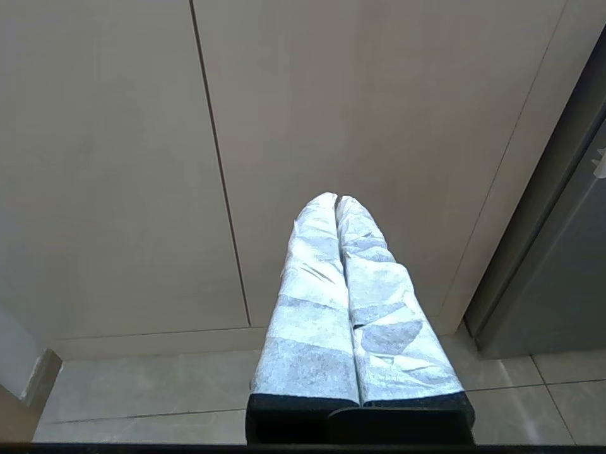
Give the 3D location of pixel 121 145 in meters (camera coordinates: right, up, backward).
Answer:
(-0.270, 0.121, -0.613)

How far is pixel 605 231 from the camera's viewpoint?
0.726 m

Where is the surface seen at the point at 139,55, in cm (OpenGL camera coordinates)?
(-20.6, 21.6, -51.9)

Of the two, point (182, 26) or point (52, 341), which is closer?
point (182, 26)

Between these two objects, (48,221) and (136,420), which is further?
(136,420)

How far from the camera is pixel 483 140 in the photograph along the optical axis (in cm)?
66.6

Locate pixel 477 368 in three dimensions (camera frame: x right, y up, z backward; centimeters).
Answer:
(45.3, -36.8, -107.7)

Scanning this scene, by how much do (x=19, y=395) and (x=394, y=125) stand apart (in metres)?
1.012

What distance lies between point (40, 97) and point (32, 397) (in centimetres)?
77.2

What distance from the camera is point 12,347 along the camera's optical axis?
91.4 cm

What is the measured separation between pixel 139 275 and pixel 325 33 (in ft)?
1.939

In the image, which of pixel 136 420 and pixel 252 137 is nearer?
pixel 252 137

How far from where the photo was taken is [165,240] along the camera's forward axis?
77.1cm

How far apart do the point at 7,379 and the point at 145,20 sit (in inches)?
33.51

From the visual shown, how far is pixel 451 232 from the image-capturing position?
82.7 centimetres

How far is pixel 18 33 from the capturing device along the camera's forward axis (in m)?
0.487

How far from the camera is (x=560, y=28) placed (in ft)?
1.775

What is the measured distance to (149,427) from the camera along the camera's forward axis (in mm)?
962

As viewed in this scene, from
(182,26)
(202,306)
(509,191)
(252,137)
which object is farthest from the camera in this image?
(202,306)

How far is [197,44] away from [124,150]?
8.00 inches

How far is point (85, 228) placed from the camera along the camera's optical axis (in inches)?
28.67

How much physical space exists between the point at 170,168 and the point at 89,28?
0.723 ft

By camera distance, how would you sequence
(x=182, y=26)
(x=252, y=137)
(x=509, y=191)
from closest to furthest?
(x=182, y=26) → (x=252, y=137) → (x=509, y=191)
